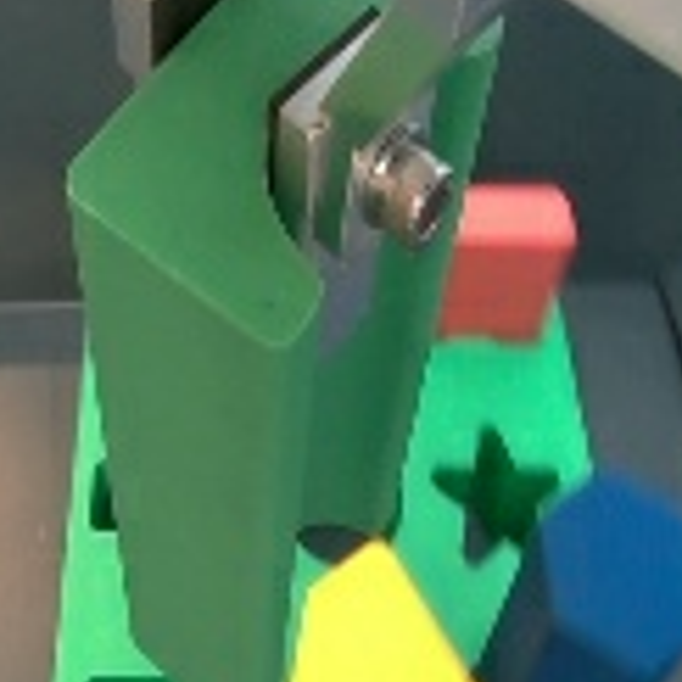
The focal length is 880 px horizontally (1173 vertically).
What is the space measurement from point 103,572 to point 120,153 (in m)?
0.26

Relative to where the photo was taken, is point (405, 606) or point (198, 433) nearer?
point (198, 433)

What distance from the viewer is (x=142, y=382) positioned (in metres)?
0.13

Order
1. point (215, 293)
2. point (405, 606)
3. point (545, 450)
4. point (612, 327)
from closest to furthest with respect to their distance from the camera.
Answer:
1. point (215, 293)
2. point (405, 606)
3. point (545, 450)
4. point (612, 327)

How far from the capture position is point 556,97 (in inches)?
18.25

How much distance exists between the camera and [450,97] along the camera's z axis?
140 millimetres

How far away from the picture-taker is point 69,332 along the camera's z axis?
0.47 meters

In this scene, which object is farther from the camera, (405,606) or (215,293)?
(405,606)

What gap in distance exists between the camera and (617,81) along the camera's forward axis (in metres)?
0.46

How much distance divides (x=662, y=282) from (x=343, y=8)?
0.43 m

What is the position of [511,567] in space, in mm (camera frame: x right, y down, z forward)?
(70, 72, 374)

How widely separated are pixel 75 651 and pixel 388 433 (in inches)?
8.02

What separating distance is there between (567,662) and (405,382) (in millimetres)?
120

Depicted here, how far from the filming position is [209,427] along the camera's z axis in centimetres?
12.4

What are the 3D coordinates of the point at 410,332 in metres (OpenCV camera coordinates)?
(0.013, -0.001, 0.169)

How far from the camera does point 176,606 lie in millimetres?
161

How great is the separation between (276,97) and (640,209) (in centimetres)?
41.6

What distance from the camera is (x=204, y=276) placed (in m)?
0.11

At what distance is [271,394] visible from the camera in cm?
11.2

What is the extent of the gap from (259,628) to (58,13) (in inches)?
12.87

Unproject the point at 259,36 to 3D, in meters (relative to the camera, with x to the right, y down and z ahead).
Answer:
(-0.012, -0.033, 0.130)

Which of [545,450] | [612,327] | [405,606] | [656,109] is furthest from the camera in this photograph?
[612,327]

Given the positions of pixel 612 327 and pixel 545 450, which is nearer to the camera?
pixel 545 450
